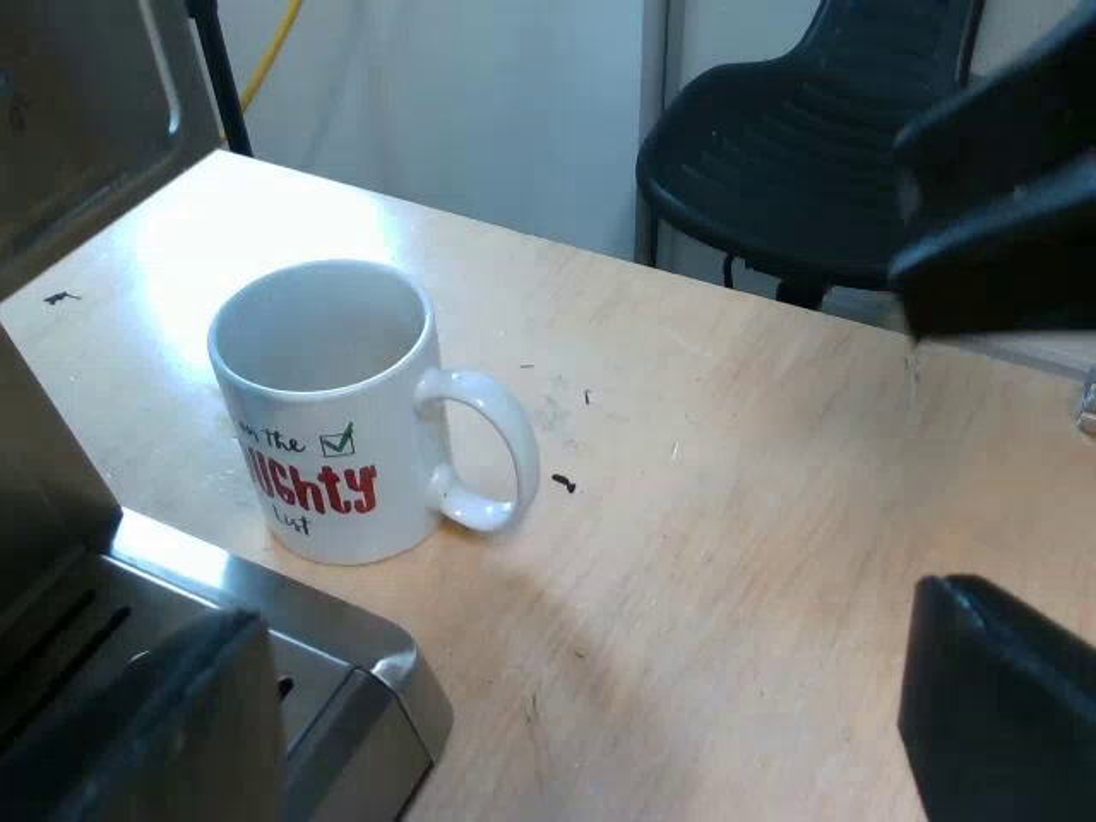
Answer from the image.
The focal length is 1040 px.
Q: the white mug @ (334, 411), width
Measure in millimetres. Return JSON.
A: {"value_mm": 92}
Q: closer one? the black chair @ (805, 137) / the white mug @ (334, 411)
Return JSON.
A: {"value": "white mug"}
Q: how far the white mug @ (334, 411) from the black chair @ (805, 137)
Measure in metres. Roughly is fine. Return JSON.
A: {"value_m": 0.74}
